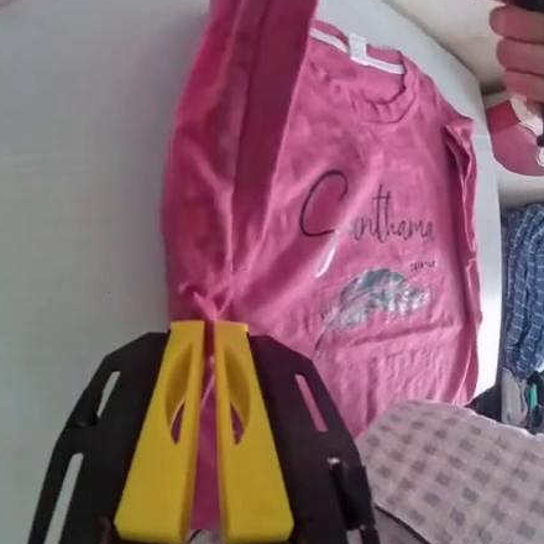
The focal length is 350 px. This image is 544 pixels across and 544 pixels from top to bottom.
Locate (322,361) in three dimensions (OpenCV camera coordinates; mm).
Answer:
(52, 89, 343)

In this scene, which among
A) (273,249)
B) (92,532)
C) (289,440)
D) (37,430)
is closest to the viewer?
(92,532)

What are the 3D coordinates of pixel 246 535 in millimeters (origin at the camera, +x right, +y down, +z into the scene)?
(-3, 50, 54)

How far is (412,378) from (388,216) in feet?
0.707

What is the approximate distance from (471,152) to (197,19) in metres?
0.466

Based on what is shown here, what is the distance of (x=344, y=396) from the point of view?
363mm

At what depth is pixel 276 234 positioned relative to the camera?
315 millimetres

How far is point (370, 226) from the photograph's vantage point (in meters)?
0.387

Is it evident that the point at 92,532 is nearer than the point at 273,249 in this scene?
Yes

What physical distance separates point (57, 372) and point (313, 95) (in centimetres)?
34.9

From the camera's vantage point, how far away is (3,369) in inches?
7.26

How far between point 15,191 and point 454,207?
21.64 inches

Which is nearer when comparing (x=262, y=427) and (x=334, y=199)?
(x=262, y=427)

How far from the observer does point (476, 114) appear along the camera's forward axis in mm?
596

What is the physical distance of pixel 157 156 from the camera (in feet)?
0.829

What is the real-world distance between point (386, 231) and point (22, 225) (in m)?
0.367

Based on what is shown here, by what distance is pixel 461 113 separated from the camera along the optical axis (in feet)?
1.820

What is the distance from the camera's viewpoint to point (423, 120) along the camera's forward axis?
1.530 feet

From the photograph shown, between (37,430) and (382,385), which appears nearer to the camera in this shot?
(37,430)

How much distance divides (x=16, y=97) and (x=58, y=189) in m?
0.081

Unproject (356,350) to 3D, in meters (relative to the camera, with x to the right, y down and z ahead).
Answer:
(0.095, 0.084, 0.374)

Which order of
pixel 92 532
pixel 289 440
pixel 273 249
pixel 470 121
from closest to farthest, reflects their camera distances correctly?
pixel 92 532, pixel 289 440, pixel 273 249, pixel 470 121

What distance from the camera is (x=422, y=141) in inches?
18.12
